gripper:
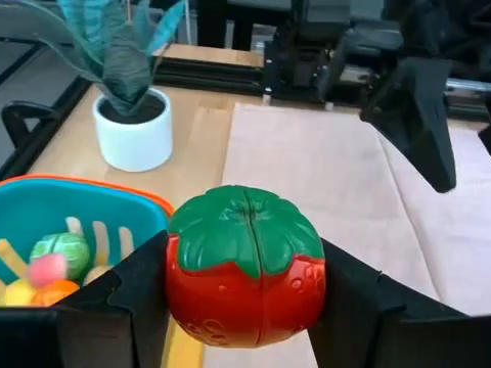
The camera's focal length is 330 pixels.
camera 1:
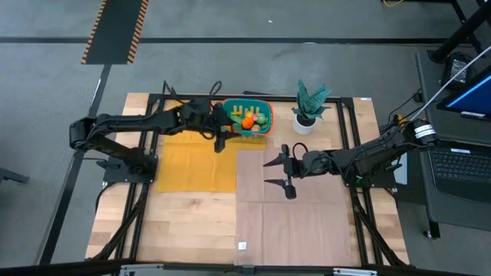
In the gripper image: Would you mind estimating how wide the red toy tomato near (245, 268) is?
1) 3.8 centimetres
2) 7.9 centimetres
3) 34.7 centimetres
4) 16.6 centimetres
1)
